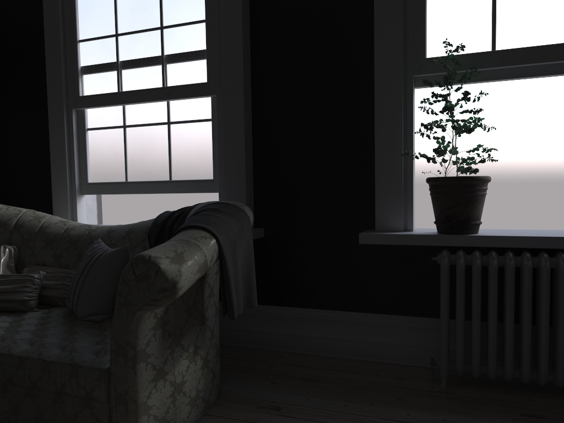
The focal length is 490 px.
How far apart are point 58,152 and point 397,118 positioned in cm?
283

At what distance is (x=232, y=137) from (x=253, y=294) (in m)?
1.38

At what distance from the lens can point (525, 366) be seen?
271cm

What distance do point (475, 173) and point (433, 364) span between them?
3.88ft

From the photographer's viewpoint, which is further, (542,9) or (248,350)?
(248,350)

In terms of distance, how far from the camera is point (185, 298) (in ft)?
7.80

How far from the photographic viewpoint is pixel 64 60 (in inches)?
161

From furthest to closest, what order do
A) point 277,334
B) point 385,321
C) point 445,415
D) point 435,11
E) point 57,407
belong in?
point 277,334
point 385,321
point 435,11
point 445,415
point 57,407

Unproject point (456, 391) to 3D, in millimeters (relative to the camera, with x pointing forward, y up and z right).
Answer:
(2856, -995, 1023)

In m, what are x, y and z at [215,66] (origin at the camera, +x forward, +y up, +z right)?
(3.58, 1.13, -0.49)

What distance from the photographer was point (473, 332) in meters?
2.80

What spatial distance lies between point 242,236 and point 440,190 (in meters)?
1.23

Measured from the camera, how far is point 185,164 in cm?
382

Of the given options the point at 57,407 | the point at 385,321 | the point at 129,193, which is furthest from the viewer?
the point at 129,193

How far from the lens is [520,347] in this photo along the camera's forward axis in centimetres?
289

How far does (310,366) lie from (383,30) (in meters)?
2.25

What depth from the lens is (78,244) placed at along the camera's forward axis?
3449 millimetres

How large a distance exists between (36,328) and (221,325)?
4.60 feet

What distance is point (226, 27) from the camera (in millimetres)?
3496

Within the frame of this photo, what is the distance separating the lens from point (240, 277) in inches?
99.8

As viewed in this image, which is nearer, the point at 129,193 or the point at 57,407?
the point at 57,407

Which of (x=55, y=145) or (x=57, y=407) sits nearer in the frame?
(x=57, y=407)

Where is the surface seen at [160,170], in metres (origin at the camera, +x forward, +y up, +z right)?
(3.91, 0.41, -0.98)
